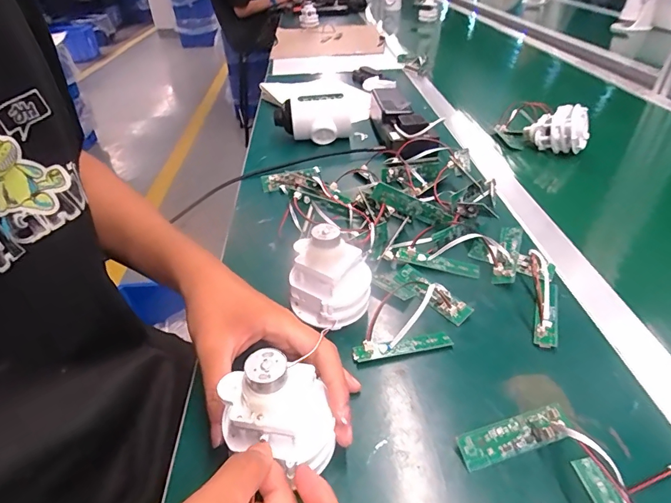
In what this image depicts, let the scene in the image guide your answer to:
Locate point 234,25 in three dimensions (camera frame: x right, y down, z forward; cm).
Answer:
(-52.9, -119.1, 217.3)

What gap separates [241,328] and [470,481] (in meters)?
0.180

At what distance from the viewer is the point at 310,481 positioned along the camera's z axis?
218 millimetres

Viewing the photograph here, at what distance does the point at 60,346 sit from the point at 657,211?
121.9 centimetres

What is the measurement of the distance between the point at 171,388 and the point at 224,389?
0.100m

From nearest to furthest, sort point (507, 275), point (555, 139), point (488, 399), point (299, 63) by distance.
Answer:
1. point (488, 399)
2. point (507, 275)
3. point (555, 139)
4. point (299, 63)

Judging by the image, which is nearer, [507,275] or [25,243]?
[25,243]

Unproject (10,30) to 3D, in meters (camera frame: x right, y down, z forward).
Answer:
(-0.174, -0.118, 0.221)

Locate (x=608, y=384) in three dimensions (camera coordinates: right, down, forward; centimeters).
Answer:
(21.0, 10.2, 31.7)

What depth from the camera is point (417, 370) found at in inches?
12.96

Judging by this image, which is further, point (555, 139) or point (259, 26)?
point (259, 26)

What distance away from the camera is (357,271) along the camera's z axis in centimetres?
37.9

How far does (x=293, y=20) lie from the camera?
1.801 m

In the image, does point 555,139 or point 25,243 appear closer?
point 25,243

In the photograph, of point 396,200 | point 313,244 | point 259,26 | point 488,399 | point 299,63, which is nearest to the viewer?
point 488,399

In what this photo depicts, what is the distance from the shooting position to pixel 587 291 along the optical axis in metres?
0.407

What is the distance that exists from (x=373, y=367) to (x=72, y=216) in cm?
23.7

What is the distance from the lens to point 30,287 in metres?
0.250

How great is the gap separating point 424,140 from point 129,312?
46.0 cm

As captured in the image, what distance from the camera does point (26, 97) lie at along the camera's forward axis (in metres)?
0.229

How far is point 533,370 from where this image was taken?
0.328m

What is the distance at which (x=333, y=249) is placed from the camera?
34.2 centimetres

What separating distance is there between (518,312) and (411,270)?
106 mm
